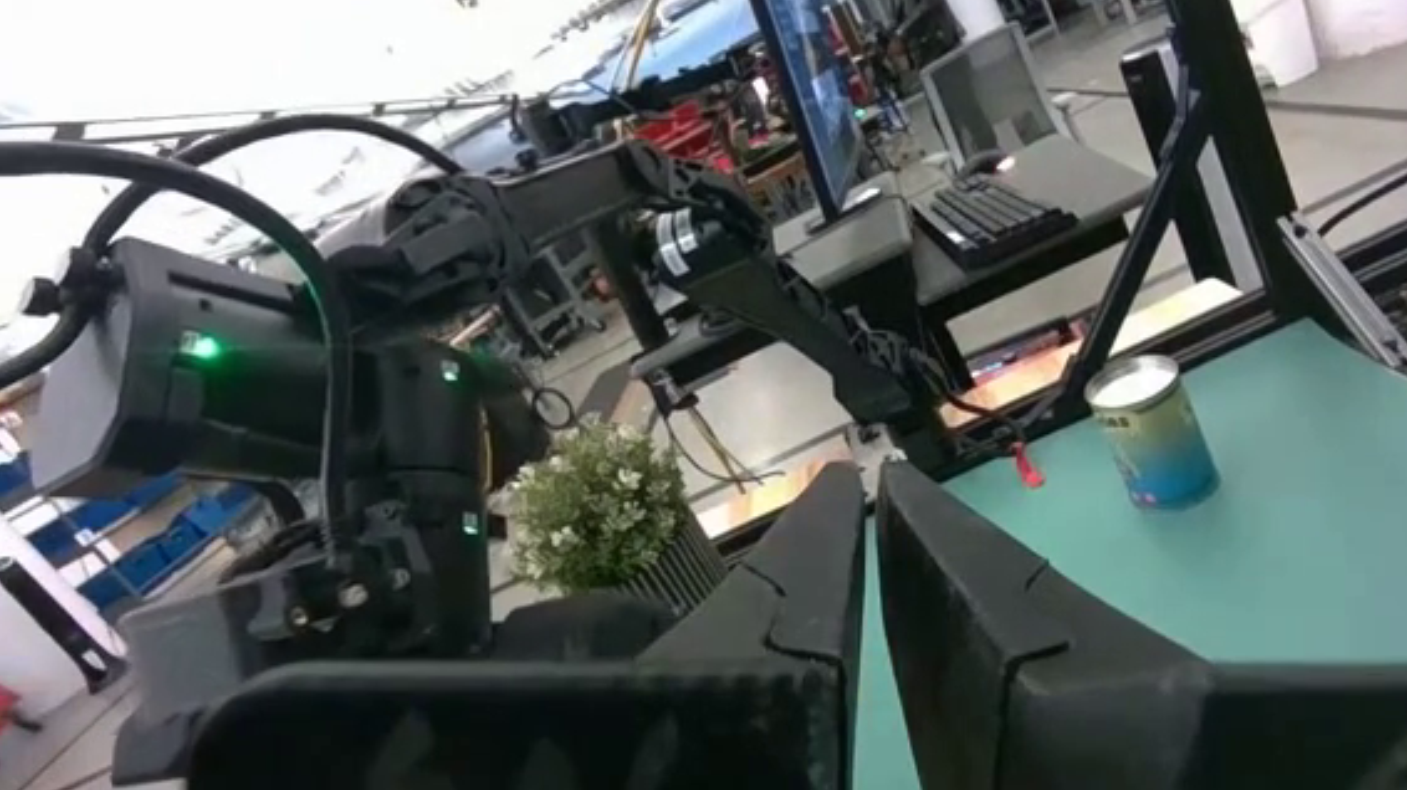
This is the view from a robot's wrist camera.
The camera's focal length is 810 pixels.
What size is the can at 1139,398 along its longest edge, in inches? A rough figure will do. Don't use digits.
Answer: Five inches.
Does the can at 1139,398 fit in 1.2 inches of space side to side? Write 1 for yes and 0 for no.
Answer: 0
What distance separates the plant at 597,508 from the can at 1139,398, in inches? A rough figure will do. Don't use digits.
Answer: Seventeen inches.
